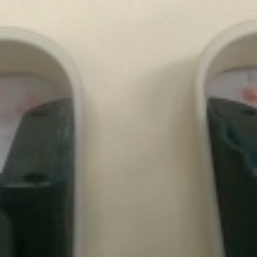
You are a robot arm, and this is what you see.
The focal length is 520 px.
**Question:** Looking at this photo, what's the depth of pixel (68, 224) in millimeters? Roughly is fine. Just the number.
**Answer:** 69

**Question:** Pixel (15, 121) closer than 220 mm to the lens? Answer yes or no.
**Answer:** yes

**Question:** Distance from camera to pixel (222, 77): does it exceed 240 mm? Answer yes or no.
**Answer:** no

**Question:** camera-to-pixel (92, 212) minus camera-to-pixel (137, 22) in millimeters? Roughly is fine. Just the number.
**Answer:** -21

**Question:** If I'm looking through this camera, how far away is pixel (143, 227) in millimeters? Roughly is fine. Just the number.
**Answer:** 101

